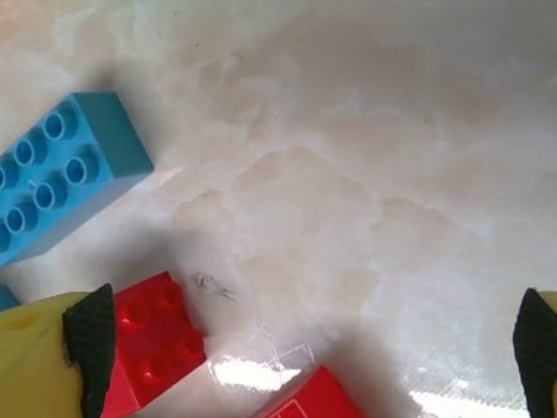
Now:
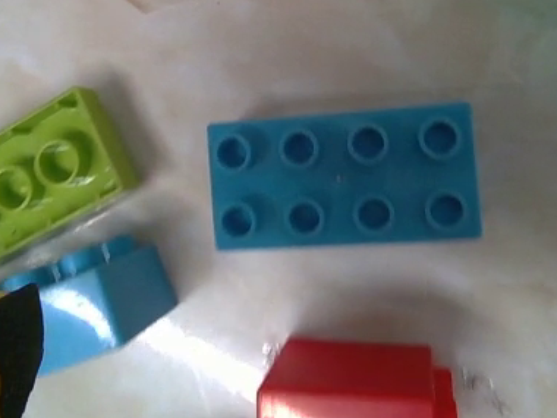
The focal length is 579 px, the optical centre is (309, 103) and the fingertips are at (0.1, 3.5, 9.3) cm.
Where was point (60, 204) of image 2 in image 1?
out of view
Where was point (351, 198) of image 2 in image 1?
[30, 193]
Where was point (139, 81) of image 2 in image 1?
out of view
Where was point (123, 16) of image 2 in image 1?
out of view
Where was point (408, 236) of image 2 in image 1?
[78, 201]
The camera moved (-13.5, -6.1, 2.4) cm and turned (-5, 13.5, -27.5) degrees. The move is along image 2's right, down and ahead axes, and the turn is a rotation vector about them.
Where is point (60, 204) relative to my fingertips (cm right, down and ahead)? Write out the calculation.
Match in image 1: out of view, so can't triangulate
Estimated depth ≈ 16.1 cm
Right of the camera = (x − centre x) × depth ÷ focal length = (60 − 309) × 16.1 ÷ 579 = -6.9 cm
Down from the camera = (y − centre y) × depth ÷ focal length = (204 − 103) × 16.1 ÷ 579 = 2.8 cm
From the fingertips = (right, down, depth) − fingertips = (-6.9, 2.8, 16.1) − (0.1, 3.5, 9.3) = (-7.0, -0.7, 6.8) cm
If I closed now, would that point be between the fingertips? no
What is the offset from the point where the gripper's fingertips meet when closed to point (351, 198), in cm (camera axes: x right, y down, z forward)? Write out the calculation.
Match in image 1: (30, 193)
Lens distortion: small
Corrected for the turn = (30, 193) rotated by (5, -13.5, 27.5) degrees = (-159, -43)
Parallax in x = -159 − 351 = -510 px
Pixels from centre = -159 − 309 = -468 px
Depth = (focal length × move right − pixels from centre × move ahead) ÷ parallax = (579 × (-13.5) − (-468) × 2.4) ÷ (-510) = (-7816.5 − (-1123.2)) ÷ (-510) = -6693.3 ÷ (-510) = 13.1 cm
Right of the camera = (x − centre x) × depth ÷ focal length = (351 − 309) × 13.1 ÷ 579 = 1.0 cm
Down from the camera = (y − centre y) × depth ÷ focal length = (198 − 103) × 13.1 ÷ 579 = 2.1 cm
From the fingertips = (right, down, depth) − fingertips = (1.0, 2.1, 13.1) − (0.1, 3.5, 9.3) = (0.9, -1.4, 3.8) cm
If I closed now, would that point be between the fingertips? no
